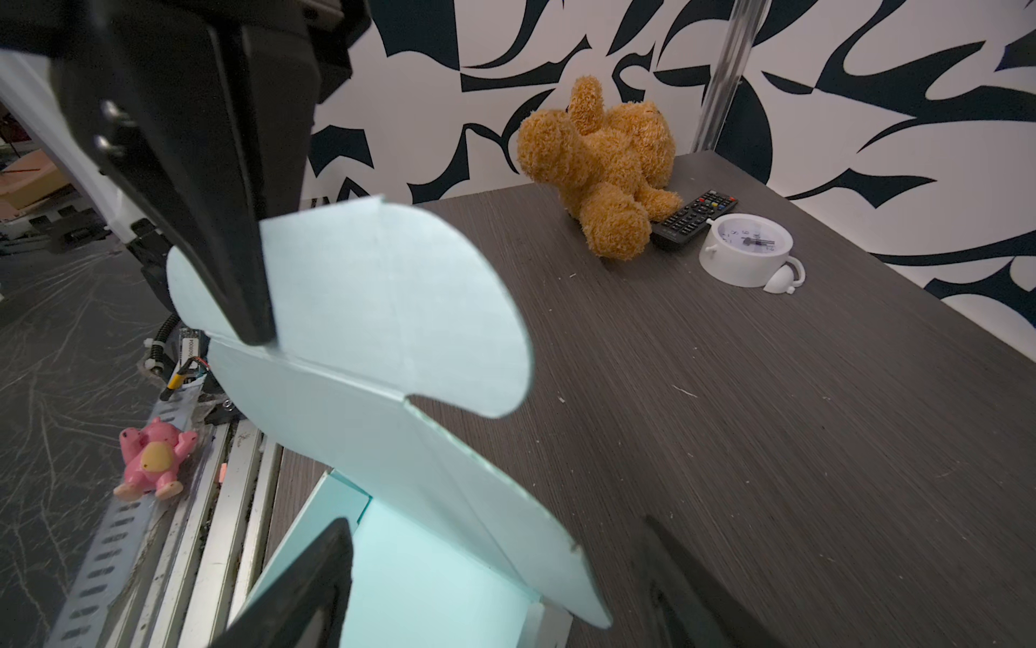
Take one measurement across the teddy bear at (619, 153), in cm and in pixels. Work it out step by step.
Physical size ~ 18.0 cm
Opposite edges: (562, 203), (663, 117)
Apparent size = sqrt((663 - 562)**2 + (203 - 117)**2) = 133 px
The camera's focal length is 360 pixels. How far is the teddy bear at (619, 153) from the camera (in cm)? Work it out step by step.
Depth = focal length * physical size / apparent size = 360 * 18.0 / 133 = 48.7 cm
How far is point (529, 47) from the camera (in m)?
0.570
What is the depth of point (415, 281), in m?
0.069
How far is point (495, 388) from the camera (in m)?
0.064
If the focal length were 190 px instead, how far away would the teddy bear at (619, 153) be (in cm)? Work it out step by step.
Depth = focal length * physical size / apparent size = 190 * 18.0 / 133 = 25.7 cm
